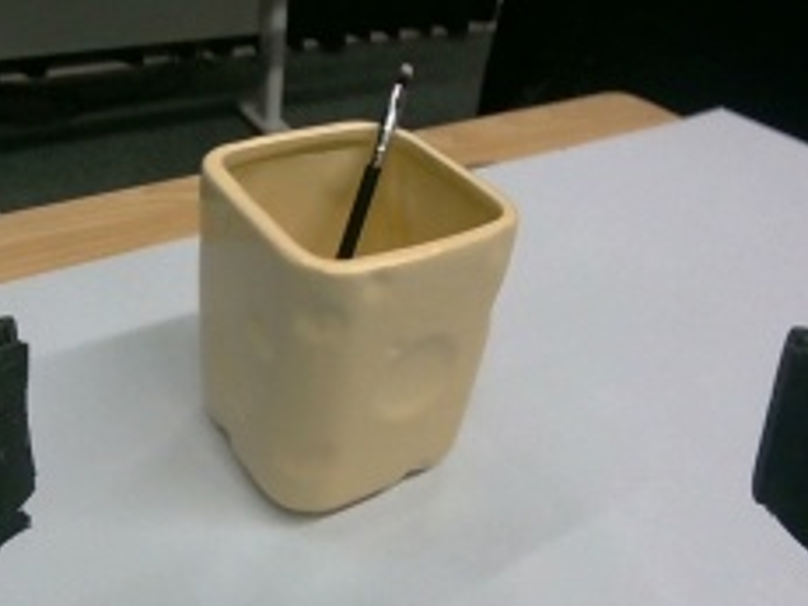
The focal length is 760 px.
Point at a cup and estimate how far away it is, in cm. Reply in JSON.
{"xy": [344, 338], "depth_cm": 21.6}
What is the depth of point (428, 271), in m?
0.217
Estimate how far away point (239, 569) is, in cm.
25.5
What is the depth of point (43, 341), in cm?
33.6
